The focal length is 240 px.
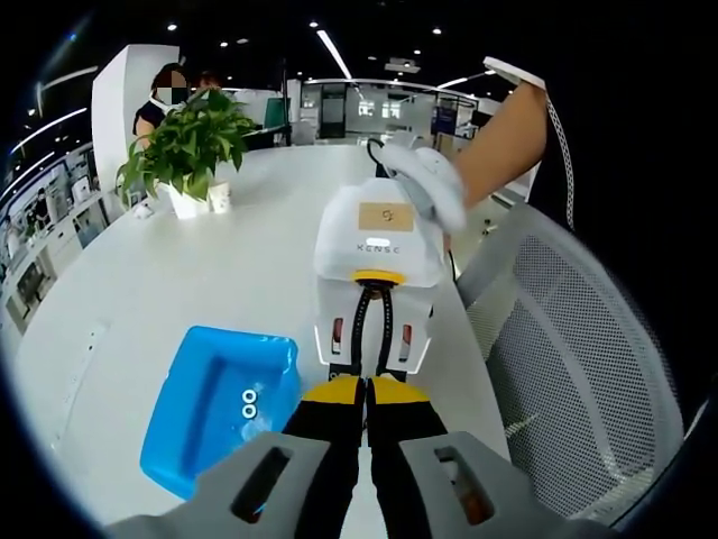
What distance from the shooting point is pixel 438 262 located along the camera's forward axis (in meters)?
0.121

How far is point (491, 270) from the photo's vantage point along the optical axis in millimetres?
311

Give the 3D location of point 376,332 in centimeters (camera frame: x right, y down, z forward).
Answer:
(1.5, 7.3, 27.1)

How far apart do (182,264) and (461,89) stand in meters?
6.540

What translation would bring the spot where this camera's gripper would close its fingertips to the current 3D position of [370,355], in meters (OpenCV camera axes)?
(0.004, 0.034, 0.130)

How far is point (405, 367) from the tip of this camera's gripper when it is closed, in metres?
0.048

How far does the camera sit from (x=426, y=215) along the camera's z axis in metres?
0.116

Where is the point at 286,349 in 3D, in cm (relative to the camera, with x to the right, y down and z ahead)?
(-6.8, 7.1, 19.5)

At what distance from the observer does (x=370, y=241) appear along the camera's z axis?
0.342 ft

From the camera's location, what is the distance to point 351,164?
96.5 centimetres

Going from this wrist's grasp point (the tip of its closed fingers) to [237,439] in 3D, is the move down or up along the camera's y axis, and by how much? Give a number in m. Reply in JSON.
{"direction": "down", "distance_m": 0.095}

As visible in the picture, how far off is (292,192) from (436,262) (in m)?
0.620

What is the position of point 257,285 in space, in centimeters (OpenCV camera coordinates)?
(-15.5, 2.3, 32.3)

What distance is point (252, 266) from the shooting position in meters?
0.358

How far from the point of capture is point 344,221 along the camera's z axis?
0.109 meters

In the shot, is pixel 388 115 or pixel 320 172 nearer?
pixel 320 172

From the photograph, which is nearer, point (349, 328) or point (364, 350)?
point (349, 328)

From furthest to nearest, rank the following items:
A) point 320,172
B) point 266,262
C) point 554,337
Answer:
point 320,172, point 266,262, point 554,337

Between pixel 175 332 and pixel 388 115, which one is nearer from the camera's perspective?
pixel 175 332

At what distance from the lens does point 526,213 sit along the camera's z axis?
258 mm

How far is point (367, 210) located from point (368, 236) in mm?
14

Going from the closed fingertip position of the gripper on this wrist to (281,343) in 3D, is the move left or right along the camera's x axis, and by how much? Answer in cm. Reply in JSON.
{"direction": "left", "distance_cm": 7.5}

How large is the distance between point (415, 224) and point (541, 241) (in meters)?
0.243

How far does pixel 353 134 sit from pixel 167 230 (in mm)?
5736

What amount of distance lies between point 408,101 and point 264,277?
6.098m

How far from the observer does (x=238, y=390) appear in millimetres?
193

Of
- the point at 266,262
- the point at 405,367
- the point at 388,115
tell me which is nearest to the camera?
the point at 405,367
